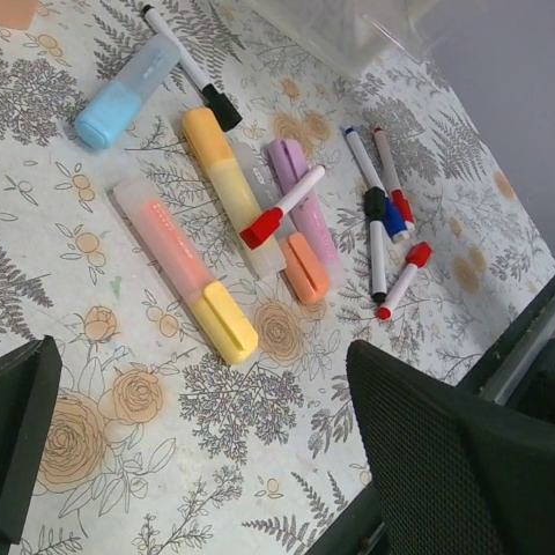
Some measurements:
How far is the orange highlighter at (227, 326) displaced sideways from the gripper fingers? Report lengths in cm.
Answer:
1.3 cm right
How far must I translate sideways so my jaws align with the pink highlighter at (285, 150)?
A) 5.8 cm left
B) 5.8 cm right
Answer:
B
Would a move to the left bring the gripper in line with the red-capped marker at (417, 257)?
A) Yes
B) No
Answer:
B
How deep is the orange highlighter at (227, 326) relative to the fingertips, in the gripper's pointing direction?
A) 7.2 cm
B) 5.0 cm
Answer:
A
How far forward of the tool tip is the pink highlighter at (285, 150), along the tool axis?
A) 22.3 cm
B) 12.0 cm
Answer:
A
